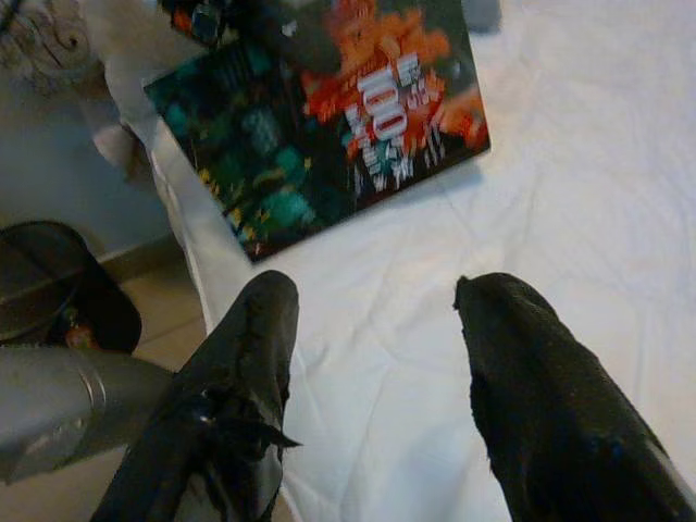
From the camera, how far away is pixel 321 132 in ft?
0.974

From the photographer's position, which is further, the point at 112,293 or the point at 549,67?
the point at 112,293

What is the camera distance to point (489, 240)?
316 mm

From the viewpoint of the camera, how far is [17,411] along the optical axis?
0.974 feet

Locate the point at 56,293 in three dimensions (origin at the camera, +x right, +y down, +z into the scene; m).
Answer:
(-0.619, 0.072, 0.941)

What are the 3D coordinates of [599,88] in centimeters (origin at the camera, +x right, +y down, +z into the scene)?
(23.4, -15.7, 39.9)

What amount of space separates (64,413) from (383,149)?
30.1 centimetres

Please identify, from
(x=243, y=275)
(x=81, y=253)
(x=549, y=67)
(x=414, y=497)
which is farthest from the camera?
(x=81, y=253)

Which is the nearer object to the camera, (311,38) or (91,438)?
(311,38)

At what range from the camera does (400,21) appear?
272 millimetres

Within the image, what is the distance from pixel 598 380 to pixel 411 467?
0.208 metres

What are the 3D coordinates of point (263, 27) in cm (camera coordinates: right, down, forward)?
(-4.7, -13.6, 25.6)

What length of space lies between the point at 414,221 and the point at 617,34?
32.2 cm

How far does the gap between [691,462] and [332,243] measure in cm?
24.5

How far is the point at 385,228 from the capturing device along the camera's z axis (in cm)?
32.8

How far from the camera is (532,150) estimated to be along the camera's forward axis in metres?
0.361

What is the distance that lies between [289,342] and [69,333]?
0.984 meters

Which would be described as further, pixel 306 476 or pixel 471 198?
pixel 471 198

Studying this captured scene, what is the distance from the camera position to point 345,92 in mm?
287

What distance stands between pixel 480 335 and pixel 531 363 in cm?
2.0

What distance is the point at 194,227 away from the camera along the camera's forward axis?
38.7 centimetres

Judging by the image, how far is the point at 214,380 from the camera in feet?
0.213

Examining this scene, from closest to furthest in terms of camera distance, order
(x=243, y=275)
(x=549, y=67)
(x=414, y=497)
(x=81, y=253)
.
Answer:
(x=414, y=497) < (x=243, y=275) < (x=549, y=67) < (x=81, y=253)
